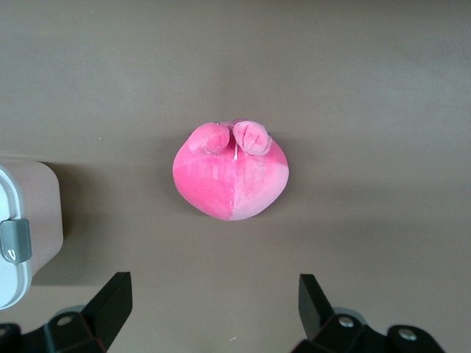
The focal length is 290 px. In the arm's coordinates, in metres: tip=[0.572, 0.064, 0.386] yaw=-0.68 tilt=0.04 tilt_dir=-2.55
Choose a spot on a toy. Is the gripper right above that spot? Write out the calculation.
Toy: pixel (230, 174)
Spot straight below the gripper: (230, 192)
Error right in the picture ~ 0.001 m
Error up in the picture ~ 0.025 m
Picture right, in the arm's axes = (cos(yaw), sin(yaw)) = (cos(-0.68), sin(-0.68)) = (0.778, -0.629)
Picture up, in the arm's axes = (-sin(yaw), cos(yaw)) = (0.629, 0.778)
Move = error right * picture right + error up * picture up = 0.001 * (0.778, -0.629) + 0.025 * (0.629, 0.778) = (0.017, 0.019) m
Target = tip + move = (0.572, 0.064) + (0.017, 0.019) = (0.589, 0.083) m
Distance to move = sqrt(0.017**2 + 0.019**2) = 0.025 m
Lined up (within 0.02 m)? 0.025 >= 0.02, so no
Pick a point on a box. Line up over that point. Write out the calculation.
Box: pixel (26, 235)
Spot straight below the gripper: (230, 192)
Error right in the picture ~ -0.304 m
Error up in the picture ~ -0.062 m
Picture right, in the arm's axes = (cos(yaw), sin(yaw)) = (cos(-0.68), sin(-0.68)) = (0.778, -0.629)
Picture up, in the arm's axes = (-sin(yaw), cos(yaw)) = (0.629, 0.778)
Move = error right * picture right + error up * picture up = -0.304 * (0.778, -0.629) + (-0.062) * (0.629, 0.778) = (-0.276, 0.143) m
Target = tip + move = (0.572, 0.064) + (-0.276, 0.143) = (0.296, 0.207) m
Distance to move = sqrt((-0.276)**2 + 0.143**2) = 0.311 m
Lined up before the move (within 0.02 m)? 0.311 >= 0.02, so no
